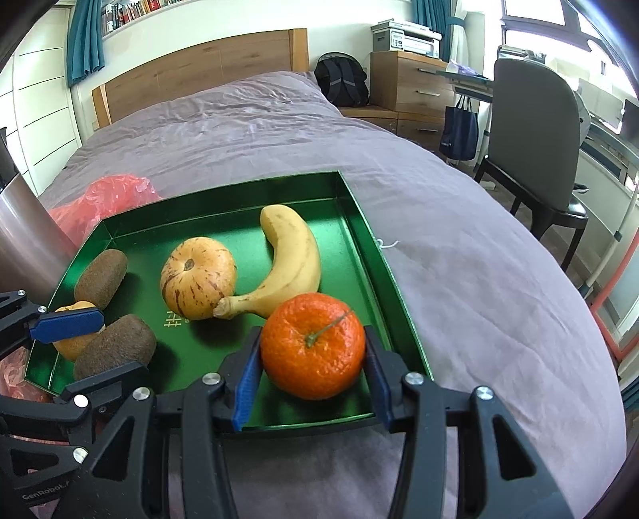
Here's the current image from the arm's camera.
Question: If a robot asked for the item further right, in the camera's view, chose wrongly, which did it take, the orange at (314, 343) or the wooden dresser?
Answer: the orange

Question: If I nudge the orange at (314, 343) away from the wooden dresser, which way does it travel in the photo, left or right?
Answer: left

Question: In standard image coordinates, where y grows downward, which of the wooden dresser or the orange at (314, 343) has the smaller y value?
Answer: the wooden dresser

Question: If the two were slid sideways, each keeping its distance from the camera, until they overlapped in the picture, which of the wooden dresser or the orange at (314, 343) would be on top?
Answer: the orange

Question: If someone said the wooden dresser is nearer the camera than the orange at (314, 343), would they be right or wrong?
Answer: wrong

